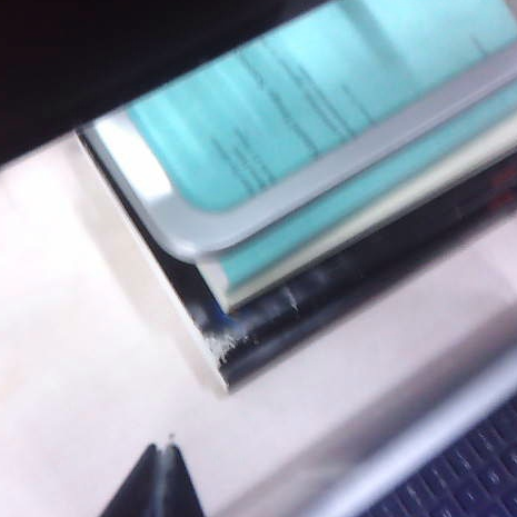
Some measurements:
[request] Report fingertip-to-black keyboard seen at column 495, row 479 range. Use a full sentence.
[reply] The black keyboard seen at column 495, row 479 lies roughly 28.9 cm from the fingertips.
